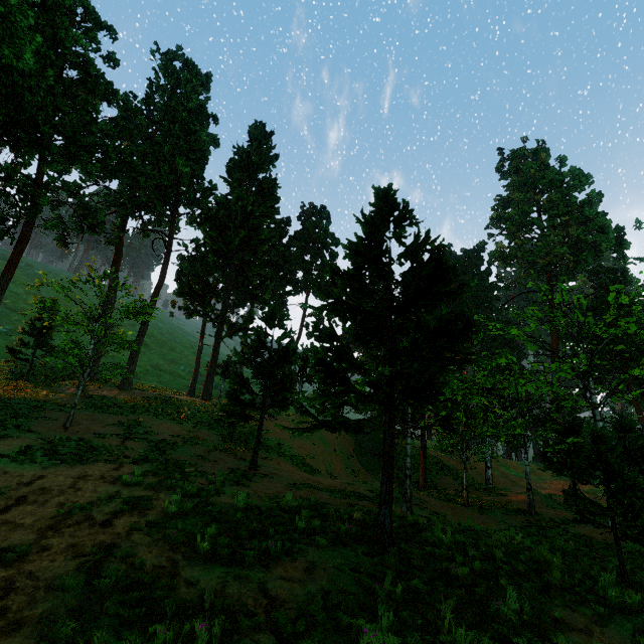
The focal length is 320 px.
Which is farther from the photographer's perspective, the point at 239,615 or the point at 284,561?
the point at 284,561

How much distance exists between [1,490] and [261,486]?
7.72m

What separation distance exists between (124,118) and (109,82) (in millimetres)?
3476

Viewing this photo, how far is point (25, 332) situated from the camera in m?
25.5

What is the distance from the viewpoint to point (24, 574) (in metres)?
4.73

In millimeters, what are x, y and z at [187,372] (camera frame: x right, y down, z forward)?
(-20807, 7871, 49875)

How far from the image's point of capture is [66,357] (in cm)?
1477

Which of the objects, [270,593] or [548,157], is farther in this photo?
[548,157]

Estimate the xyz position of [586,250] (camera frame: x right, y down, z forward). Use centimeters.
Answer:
(3527, -961, 4300)

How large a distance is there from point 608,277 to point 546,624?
6064 centimetres

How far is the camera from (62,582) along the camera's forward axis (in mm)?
4383

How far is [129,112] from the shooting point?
31.0m

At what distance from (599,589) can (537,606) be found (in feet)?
5.79

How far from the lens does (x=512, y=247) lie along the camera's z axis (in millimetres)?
52812

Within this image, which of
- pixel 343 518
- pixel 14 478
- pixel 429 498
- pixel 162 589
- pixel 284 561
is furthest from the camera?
pixel 429 498

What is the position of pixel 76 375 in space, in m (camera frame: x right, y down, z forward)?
(-22.30, 4.90, 29.31)

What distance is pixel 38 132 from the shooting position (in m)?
17.0

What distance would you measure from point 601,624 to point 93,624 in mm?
7948

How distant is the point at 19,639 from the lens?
3.44 m

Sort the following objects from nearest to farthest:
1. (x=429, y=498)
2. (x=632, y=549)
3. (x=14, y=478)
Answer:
(x=14, y=478) → (x=632, y=549) → (x=429, y=498)

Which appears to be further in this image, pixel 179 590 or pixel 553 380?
pixel 553 380

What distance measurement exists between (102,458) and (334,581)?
12392 millimetres

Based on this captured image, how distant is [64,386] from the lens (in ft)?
81.0
